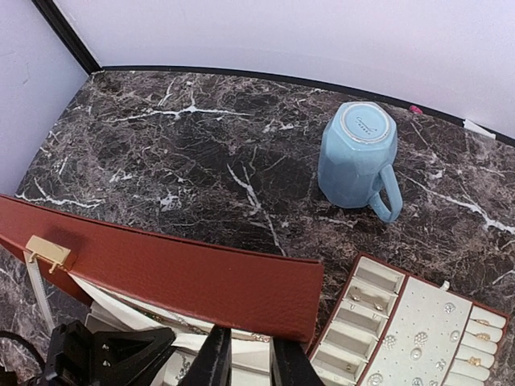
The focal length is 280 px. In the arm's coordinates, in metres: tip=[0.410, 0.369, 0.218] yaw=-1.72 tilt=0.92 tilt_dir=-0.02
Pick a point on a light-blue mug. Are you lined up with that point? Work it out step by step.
Light-blue mug: at (358, 150)
Going straight down, the gripper lands at: (251, 333)
Error right in the picture ≈ 0.079 m
Error up in the picture ≈ 0.138 m
Picture right, in the arm's axes = (cos(yaw), sin(yaw)) = (cos(-1.72), sin(-1.72)) = (-0.149, -0.989)
Picture up, in the arm's axes = (-sin(yaw), cos(yaw)) = (0.989, -0.149)
Move = error right × picture right + error up × picture up = 0.079 × (-0.149, -0.989) + 0.138 × (0.989, -0.149) = (0.125, -0.099) m
New position = tip + move = (0.410, 0.369) + (0.125, -0.099) = (0.535, 0.270) m
Distance to move = √(0.125² + (-0.099)²) = 0.159 m
Lined up (within 0.02 m)? 0.159 ≥ 0.02, so no
